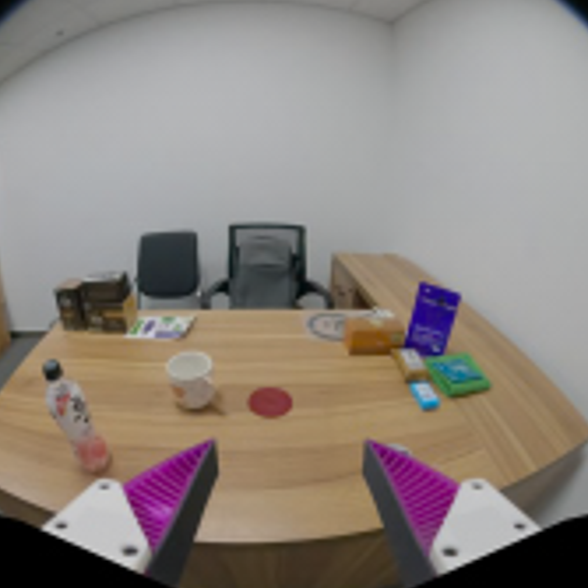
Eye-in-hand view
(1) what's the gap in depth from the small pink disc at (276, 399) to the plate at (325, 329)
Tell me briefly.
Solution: Close to 1 ft.
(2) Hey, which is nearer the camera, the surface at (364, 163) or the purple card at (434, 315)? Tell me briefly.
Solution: The purple card at (434, 315) is closest.
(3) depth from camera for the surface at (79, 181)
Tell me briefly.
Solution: It's about 5 ft away.
